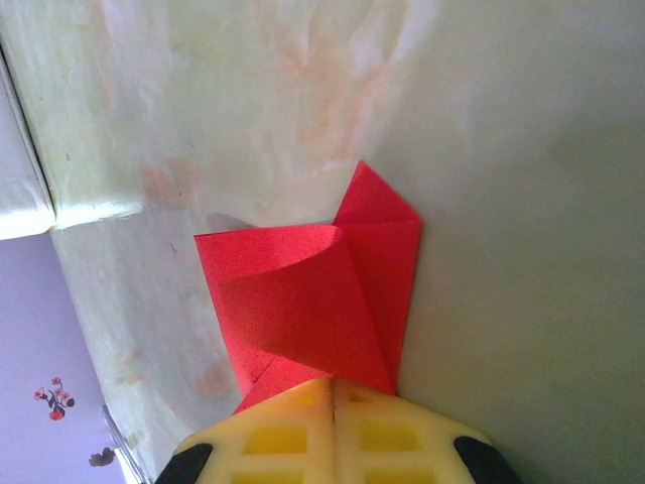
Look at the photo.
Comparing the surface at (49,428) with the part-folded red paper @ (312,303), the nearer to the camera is the part-folded red paper @ (312,303).
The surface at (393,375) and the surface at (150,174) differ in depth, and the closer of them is the surface at (393,375).
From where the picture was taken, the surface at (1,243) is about 21.8 inches away.
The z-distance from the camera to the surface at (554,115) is 1.8 inches.
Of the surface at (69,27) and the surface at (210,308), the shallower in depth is the surface at (210,308).
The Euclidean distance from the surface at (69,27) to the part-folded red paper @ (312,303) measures 7.7 inches.
